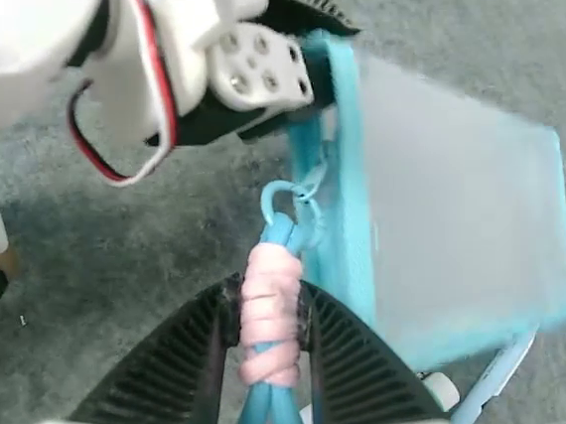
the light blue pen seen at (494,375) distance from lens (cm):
25
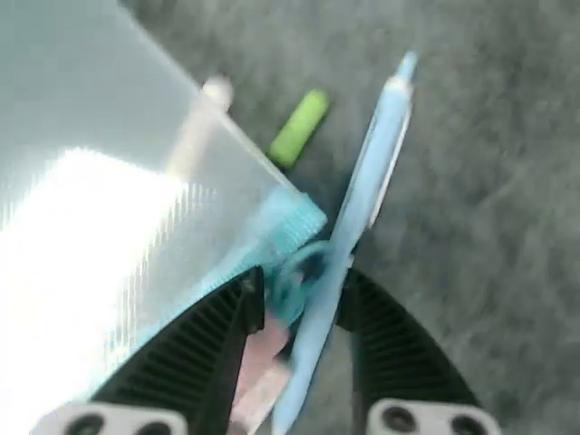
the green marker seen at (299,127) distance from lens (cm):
14
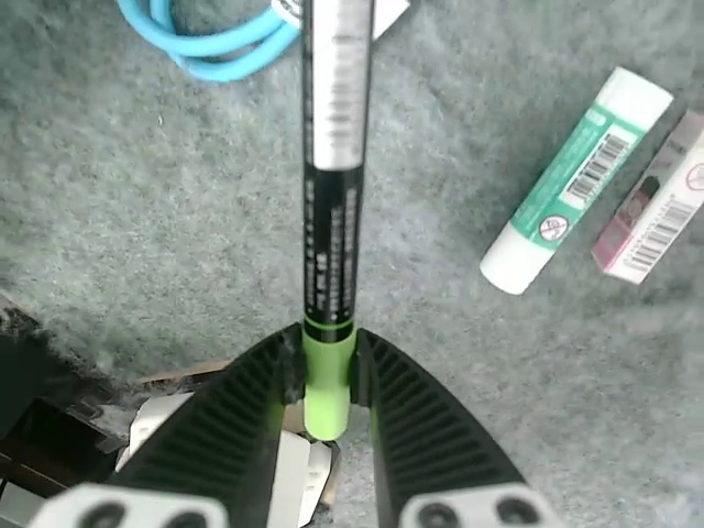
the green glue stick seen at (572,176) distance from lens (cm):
16
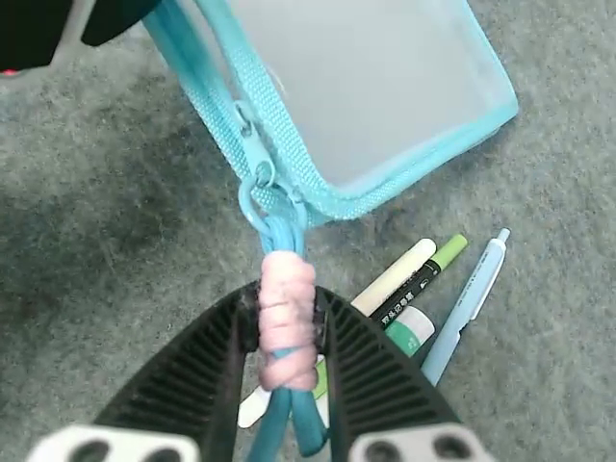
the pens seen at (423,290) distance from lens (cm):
25
